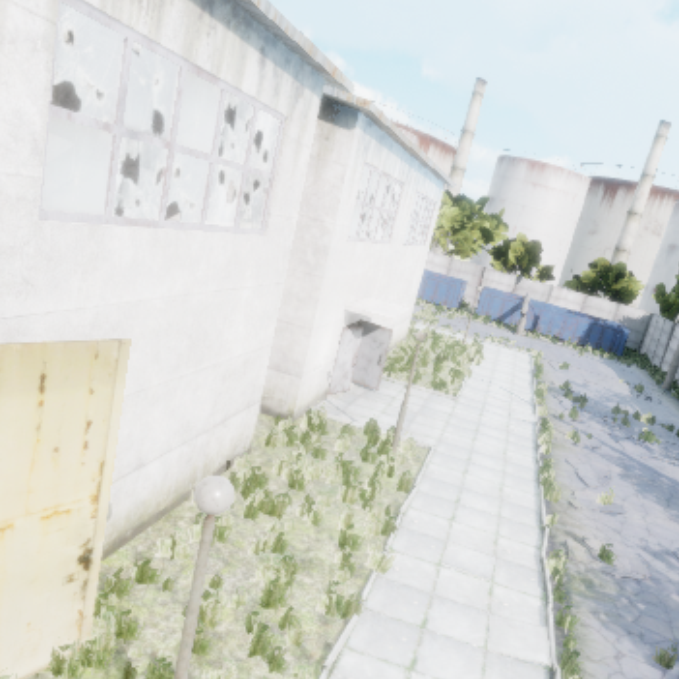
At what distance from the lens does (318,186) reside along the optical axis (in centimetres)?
1568

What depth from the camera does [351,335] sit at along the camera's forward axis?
19.6 metres

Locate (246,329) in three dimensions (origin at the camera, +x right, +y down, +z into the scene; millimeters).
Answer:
(-1693, -138, 12242)

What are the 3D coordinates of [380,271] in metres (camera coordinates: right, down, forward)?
(1.55, -2.31, 22.01)

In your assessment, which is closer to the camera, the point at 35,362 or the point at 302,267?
the point at 35,362

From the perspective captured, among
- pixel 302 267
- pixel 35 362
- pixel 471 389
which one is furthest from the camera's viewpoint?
pixel 471 389

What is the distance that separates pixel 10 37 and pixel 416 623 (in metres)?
8.64

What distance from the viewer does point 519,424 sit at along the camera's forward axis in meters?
21.4

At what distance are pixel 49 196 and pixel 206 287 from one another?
20.7 feet

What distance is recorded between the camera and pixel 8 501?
6203mm

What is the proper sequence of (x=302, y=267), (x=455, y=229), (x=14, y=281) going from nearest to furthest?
(x=14, y=281) < (x=302, y=267) < (x=455, y=229)

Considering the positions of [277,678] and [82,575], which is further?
[277,678]

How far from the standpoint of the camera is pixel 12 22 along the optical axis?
5.88 metres

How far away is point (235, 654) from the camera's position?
7.94m

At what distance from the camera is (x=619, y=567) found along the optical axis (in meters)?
12.3

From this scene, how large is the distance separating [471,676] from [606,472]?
11.7m

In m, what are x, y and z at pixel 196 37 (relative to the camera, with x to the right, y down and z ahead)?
(-1.70, -3.71, 8.38)

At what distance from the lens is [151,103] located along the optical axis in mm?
13586

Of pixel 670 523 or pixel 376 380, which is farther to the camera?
pixel 376 380

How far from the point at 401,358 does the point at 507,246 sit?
33.3 m

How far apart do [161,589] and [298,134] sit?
27.1 ft

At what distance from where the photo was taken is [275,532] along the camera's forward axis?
436 inches

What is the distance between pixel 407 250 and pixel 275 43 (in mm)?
15889
